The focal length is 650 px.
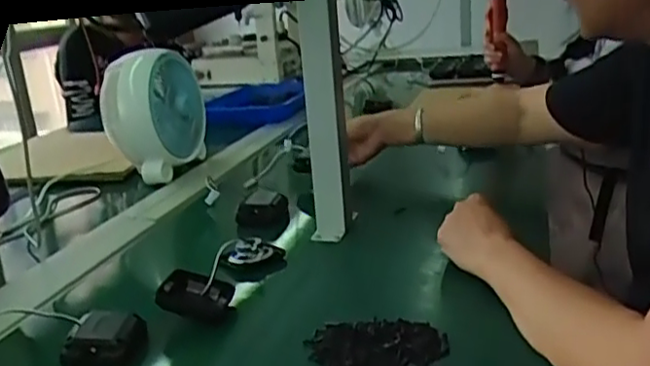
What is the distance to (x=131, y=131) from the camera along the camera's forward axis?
116.0 cm

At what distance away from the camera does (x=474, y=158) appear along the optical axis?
1.098 meters

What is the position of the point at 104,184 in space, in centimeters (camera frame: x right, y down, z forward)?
(-40.4, 0.3, 118.6)

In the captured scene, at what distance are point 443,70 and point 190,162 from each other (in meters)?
1.210

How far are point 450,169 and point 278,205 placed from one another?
1.104 ft

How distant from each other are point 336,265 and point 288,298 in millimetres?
85

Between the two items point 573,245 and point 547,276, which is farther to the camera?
point 573,245

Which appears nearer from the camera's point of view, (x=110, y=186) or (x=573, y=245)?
(x=110, y=186)

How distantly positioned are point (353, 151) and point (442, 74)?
3.958 ft

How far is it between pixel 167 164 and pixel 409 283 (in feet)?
1.928

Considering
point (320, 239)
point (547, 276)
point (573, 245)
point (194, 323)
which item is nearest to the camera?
point (547, 276)

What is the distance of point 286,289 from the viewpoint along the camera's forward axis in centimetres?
78.3

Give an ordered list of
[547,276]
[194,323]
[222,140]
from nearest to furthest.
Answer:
[547,276], [194,323], [222,140]

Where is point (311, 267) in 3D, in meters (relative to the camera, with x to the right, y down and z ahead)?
(-0.017, 0.106, 0.818)

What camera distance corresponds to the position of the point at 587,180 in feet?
4.177

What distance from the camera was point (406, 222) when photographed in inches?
33.90

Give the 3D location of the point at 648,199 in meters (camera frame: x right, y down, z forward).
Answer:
(0.321, 0.016, 0.641)

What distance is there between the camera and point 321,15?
0.781m

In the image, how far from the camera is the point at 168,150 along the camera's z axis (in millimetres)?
1180

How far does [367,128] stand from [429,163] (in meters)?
0.132

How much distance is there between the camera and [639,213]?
2.121 feet

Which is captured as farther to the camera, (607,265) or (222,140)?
(222,140)

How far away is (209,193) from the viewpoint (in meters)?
1.047
